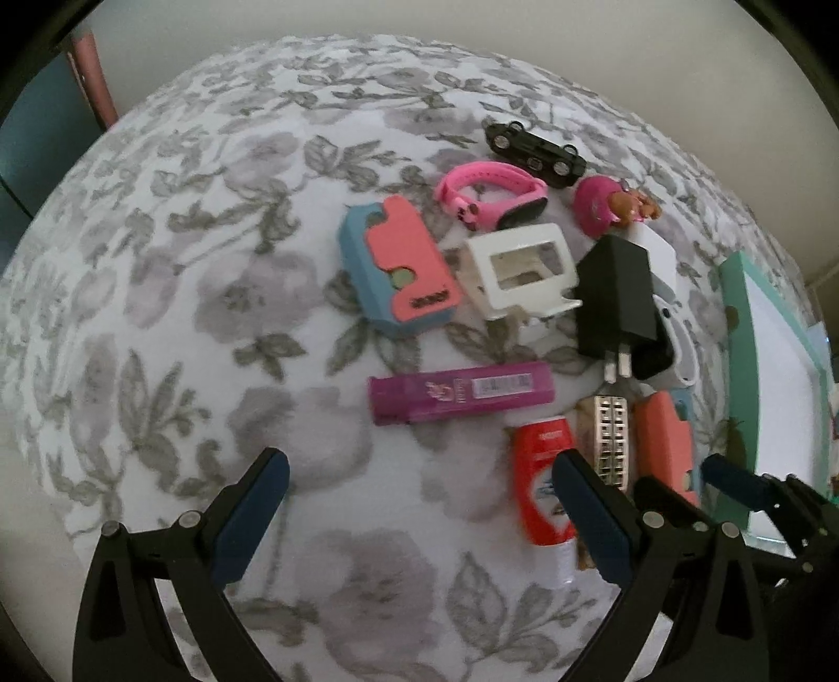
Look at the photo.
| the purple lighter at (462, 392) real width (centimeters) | 1.9 |
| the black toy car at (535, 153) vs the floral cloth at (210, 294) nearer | floral cloth |
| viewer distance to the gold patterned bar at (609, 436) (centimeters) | 12.5 |
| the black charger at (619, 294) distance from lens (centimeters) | 12.1 |
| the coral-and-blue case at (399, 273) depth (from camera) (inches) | 5.4 |
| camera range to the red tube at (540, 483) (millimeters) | 115 |
